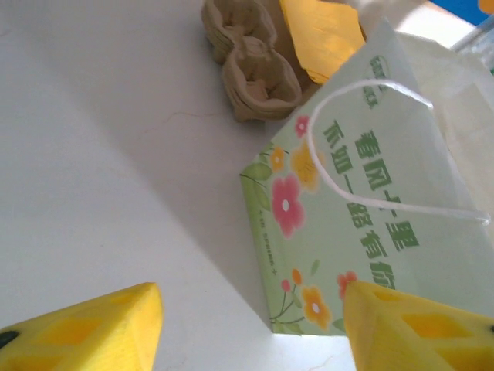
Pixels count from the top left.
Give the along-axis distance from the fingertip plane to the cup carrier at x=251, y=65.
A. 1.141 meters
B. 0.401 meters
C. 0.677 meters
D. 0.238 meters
B.
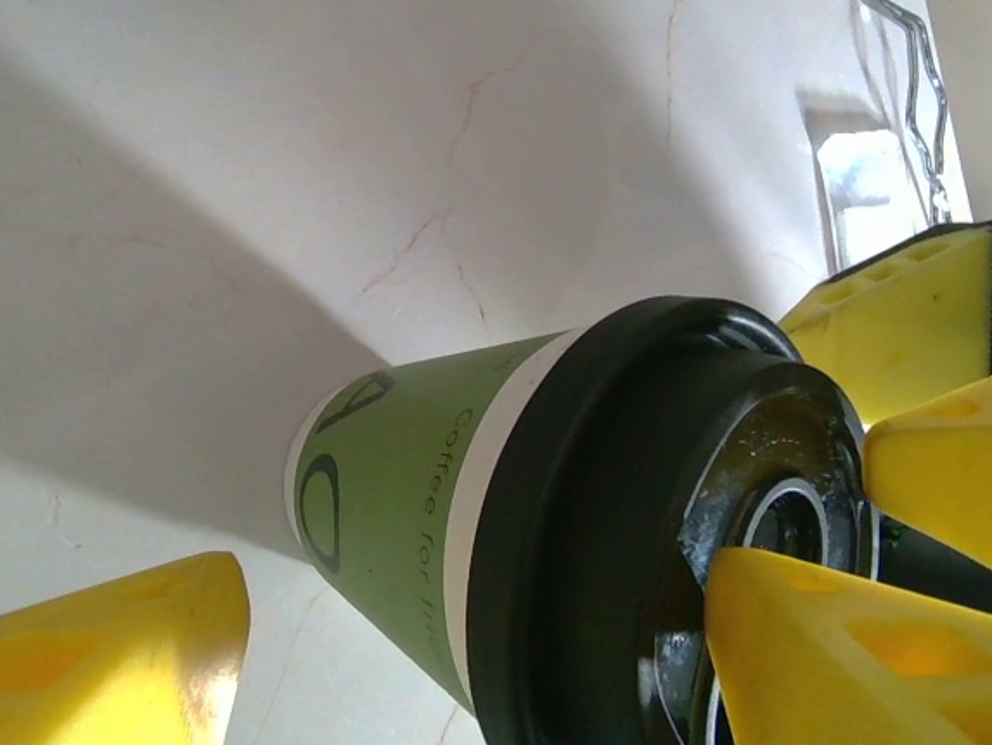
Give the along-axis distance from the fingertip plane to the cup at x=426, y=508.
0.020 meters.
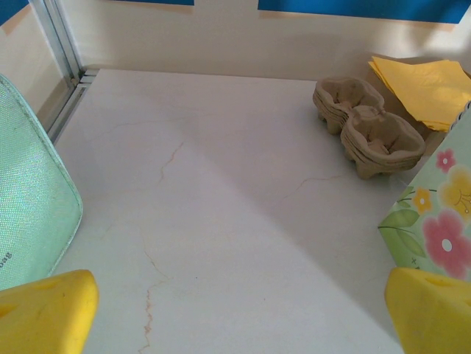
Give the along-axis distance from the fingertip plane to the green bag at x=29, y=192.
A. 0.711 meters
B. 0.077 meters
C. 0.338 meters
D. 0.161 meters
D.
